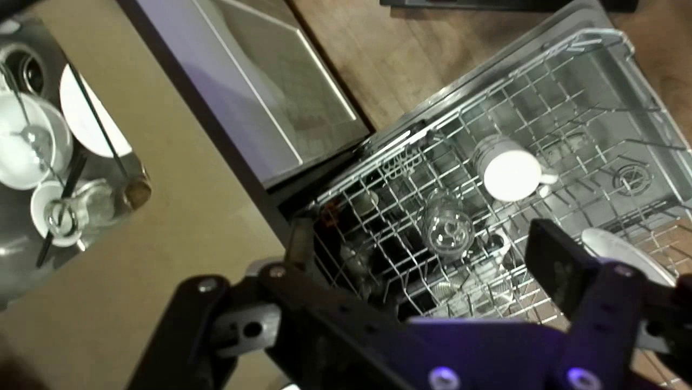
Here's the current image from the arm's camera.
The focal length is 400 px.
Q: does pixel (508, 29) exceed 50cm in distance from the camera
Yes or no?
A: Yes
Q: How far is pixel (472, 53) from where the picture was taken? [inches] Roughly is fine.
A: The depth is 52in.
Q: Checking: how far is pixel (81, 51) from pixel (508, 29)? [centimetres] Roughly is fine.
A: Around 121cm, point to point.
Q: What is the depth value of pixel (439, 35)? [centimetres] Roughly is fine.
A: Maybe 132cm.
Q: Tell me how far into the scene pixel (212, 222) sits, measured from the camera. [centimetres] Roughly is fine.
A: Close to 45cm.
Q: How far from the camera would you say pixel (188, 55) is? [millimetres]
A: 524mm, roughly.
